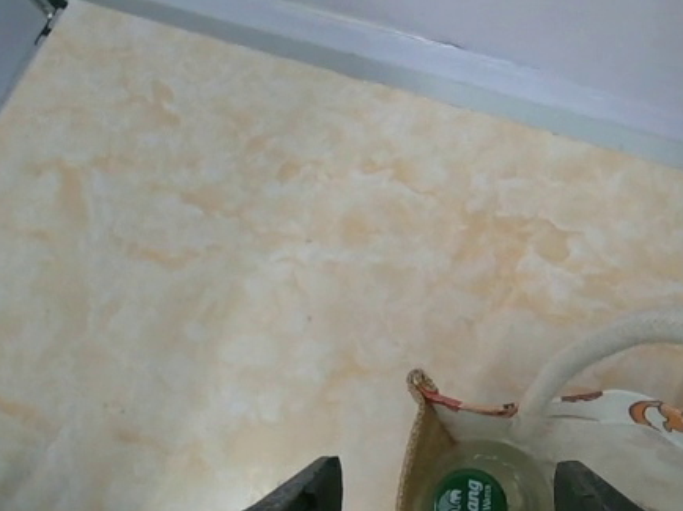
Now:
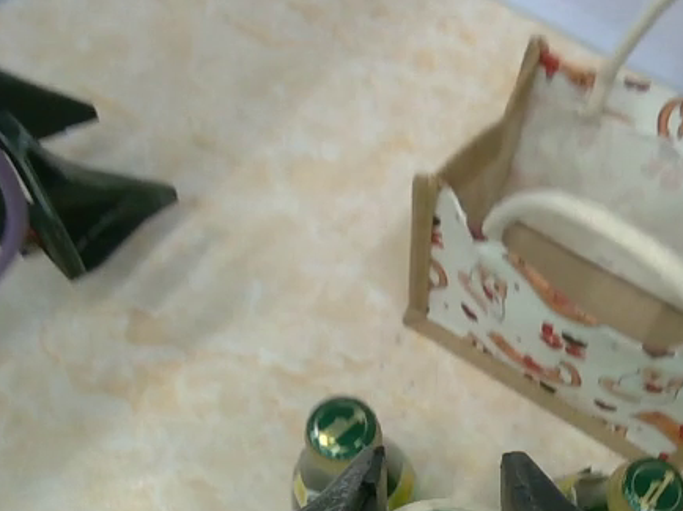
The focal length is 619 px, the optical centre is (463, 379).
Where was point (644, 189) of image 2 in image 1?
[669, 469]
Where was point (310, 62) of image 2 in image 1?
[221, 274]
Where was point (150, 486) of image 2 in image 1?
out of view
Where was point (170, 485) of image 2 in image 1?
out of view
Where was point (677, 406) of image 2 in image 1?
out of view
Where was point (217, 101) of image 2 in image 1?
[129, 368]
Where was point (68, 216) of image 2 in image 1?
out of view
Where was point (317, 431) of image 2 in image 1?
moved
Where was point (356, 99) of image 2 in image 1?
[284, 316]
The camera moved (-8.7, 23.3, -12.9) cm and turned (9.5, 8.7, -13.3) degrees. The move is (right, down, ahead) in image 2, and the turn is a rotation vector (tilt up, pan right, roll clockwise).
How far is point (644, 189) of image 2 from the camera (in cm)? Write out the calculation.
Match in image 1: (669, 469)
Lens distortion: small
Without the rotation = (669, 469) rotated by (-9.5, -8.7, 13.3) degrees = (538, 607)
Shift in y = 607 − 189 = 418 px
Pixels from centre = 607 − 379 = 228 px
Depth = (focal length × move down − pixels from centre × move ahead) ÷ shift = (619 × 23.3 − 228 × (-12.9)) ÷ 418 = (14422.7 − (-2941.2)) ÷ 418 = 17363.9 ÷ 418 = 41.5 cm
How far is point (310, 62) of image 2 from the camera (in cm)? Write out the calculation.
Match in image 1: (221, 274)
Lens distortion: small
Without the rotation = (221, 274) rotated by (-9.5, -8.7, 13.3) degrees = (134, 307)
Shift in y = 307 − 62 = 245 px
Pixels from centre = 307 − 379 = -72 px
Depth = (focal length × move down − pixels from centre × move ahead) ÷ shift = (619 × 23.3 − (-72) × (-12.9)) ÷ 245 = (14422.7 − 928.8) ÷ 245 = 13493.9 ÷ 245 = 55.1 cm
